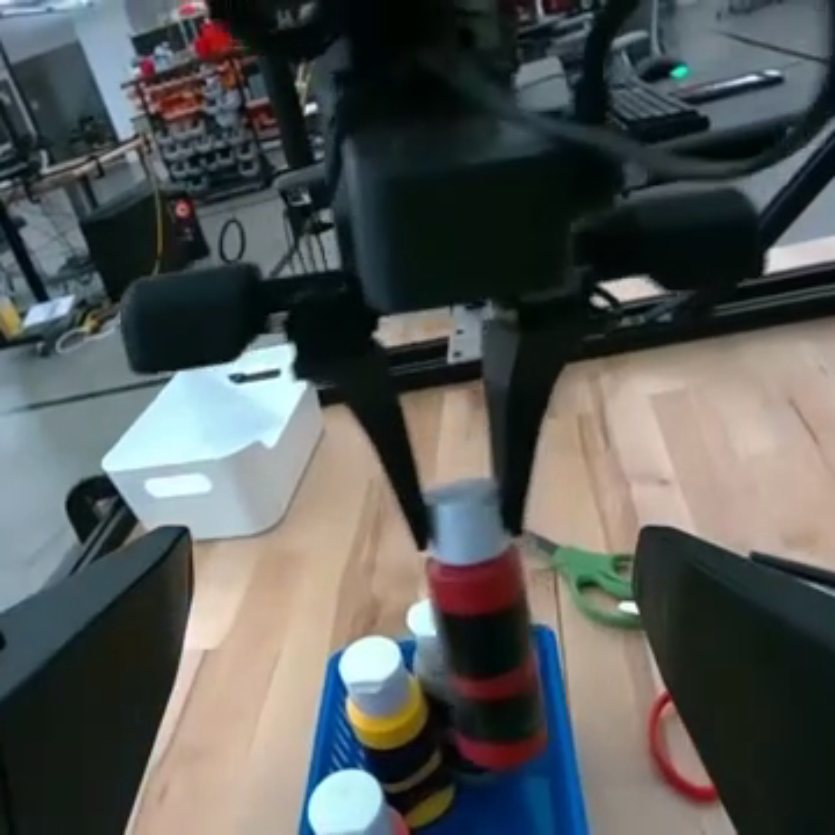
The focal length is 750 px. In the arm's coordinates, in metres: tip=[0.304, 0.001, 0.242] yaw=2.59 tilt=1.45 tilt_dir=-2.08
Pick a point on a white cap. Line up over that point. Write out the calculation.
White cap: at (356, 796)
Where the gripper would land: below the picture
Gap right in the picture ≈ -0.055 m
Gap up in the picture ≈ 0.084 m
Picture right, in the arm's axes = (cos(yaw), sin(yaw)) = (cos(2.59), sin(2.59)) = (-0.852, 0.524)
Picture up, in the arm's axes = (-sin(yaw), cos(yaw)) = (-0.524, -0.852)
Move = gap right × picture right + gap up × picture up = -0.055 × (-0.852, 0.524) + 0.084 × (-0.524, -0.852) = (0.003, -0.100) m
Target = tip + move = (0.304, 0.001) + (0.003, -0.100) = (0.307, -0.099) m
Distance to move = √(0.003² + (-0.100)²) = 0.100 m
Already lined up (within 0.02 m)? 0.100 ≥ 0.02, so no
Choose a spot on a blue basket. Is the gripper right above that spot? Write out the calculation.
Blue basket: at (525, 801)
Where the gripper would land: below the picture
Gap right in the picture ≈ -0.002 m
Gap up in the picture ≈ 0.140 m
Picture right, in the arm's axes = (cos(yaw), sin(yaw)) = (cos(2.59), sin(2.59)) = (-0.852, 0.524)
Picture up, in the arm's axes = (-sin(yaw), cos(yaw)) = (-0.524, -0.852)
Move = gap right × picture right + gap up × picture up = -0.002 × (-0.852, 0.524) + 0.140 × (-0.524, -0.852) = (-0.072, -0.120) m
Target = tip + move = (0.304, 0.001) + (-0.072, -0.120) = (0.232, -0.119) m
Distance to move = √((-0.072)² + (-0.120)²) = 0.140 m
Lined up (within 0.02 m)? 0.140 ≥ 0.02, so no
